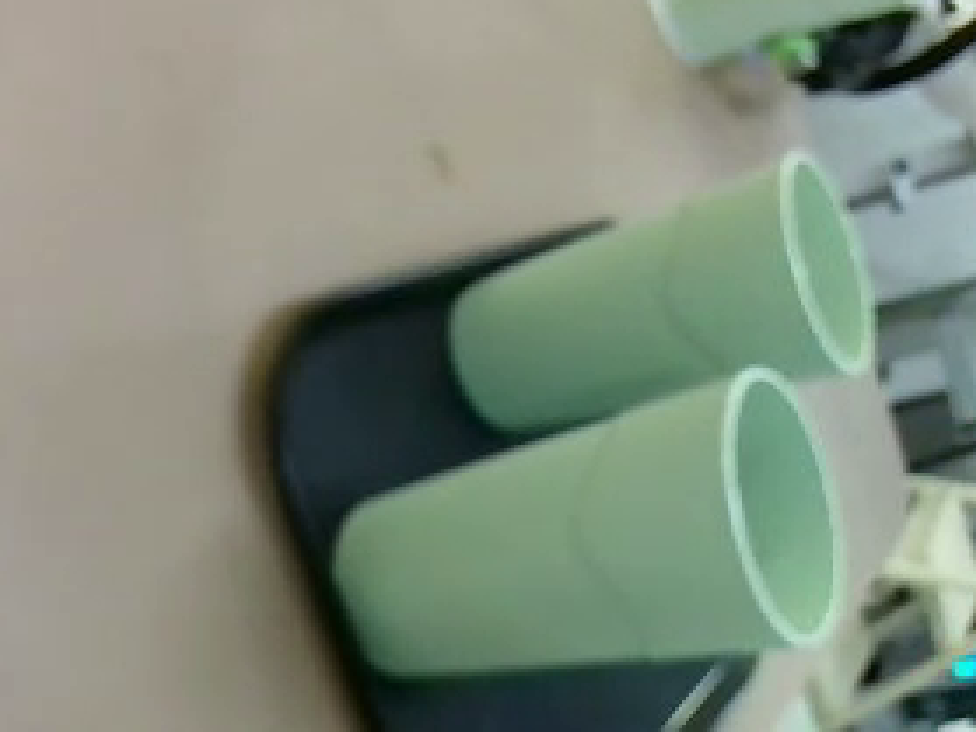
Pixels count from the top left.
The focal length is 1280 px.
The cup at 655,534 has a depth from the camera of 37 cm.
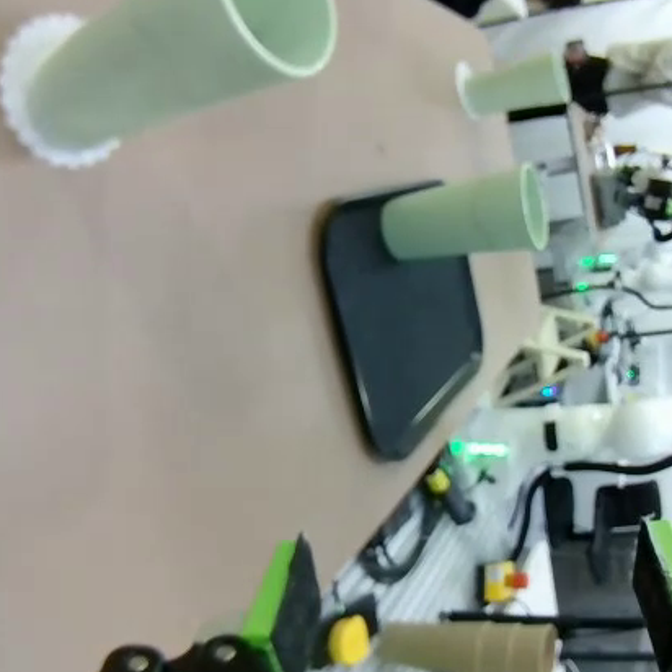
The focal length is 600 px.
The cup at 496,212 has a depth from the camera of 56 cm.
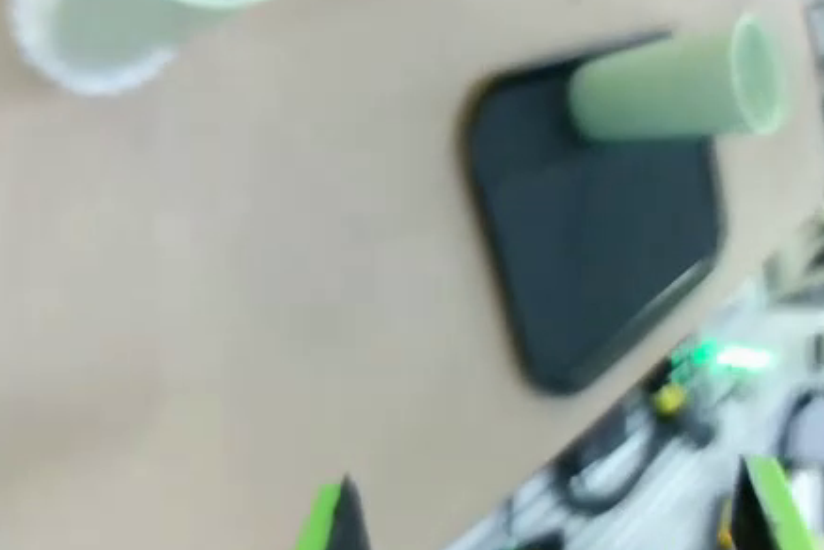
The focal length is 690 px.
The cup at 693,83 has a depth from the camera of 47 cm.
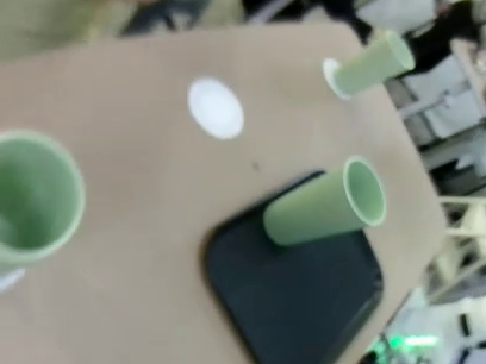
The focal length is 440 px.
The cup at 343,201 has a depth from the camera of 50 cm.
